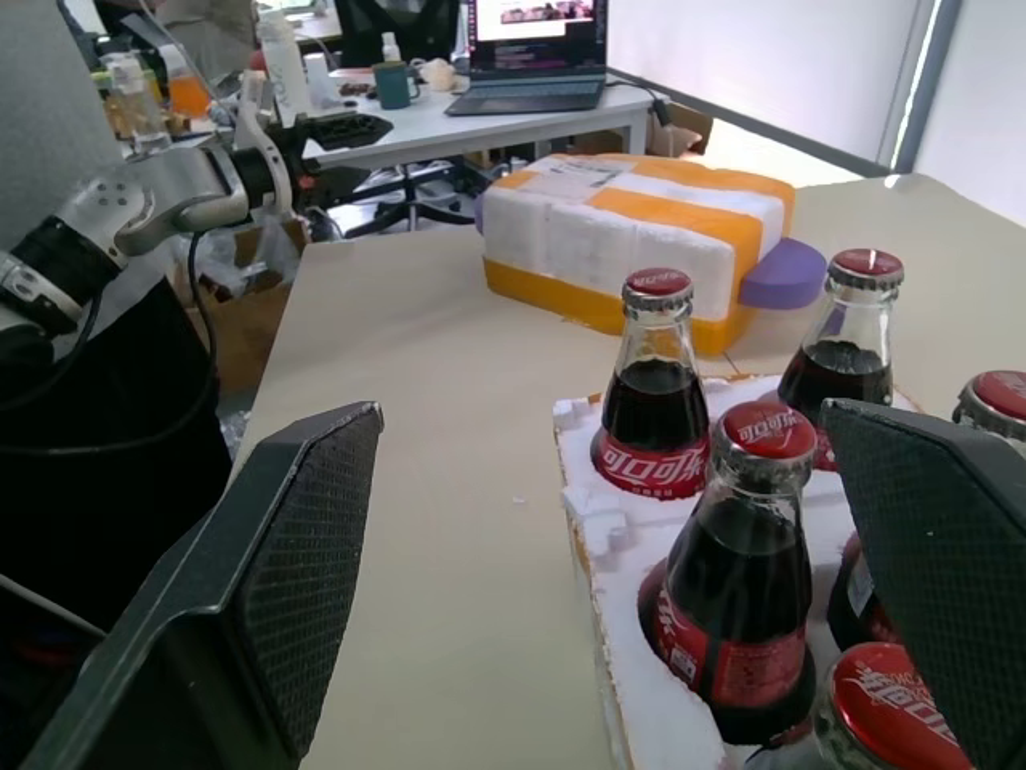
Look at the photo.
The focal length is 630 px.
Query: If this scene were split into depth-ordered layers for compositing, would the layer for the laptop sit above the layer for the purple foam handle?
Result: No
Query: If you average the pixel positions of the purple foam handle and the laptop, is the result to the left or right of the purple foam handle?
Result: Left
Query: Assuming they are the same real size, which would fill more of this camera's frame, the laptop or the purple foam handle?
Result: The purple foam handle
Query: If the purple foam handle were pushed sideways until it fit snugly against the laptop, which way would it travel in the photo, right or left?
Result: Left
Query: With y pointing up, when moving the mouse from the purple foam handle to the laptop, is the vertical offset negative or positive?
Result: Positive
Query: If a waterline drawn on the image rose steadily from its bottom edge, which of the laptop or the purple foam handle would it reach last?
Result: The laptop
